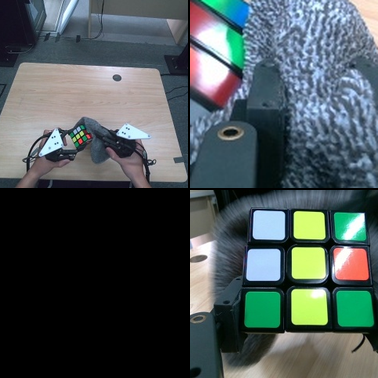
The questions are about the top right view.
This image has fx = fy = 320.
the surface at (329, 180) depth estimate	0.070 m.
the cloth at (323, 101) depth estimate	0.076 m.
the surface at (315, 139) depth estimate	0.071 m.
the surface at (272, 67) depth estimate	0.089 m.
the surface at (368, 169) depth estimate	0.066 m.
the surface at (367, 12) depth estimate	0.430 m.
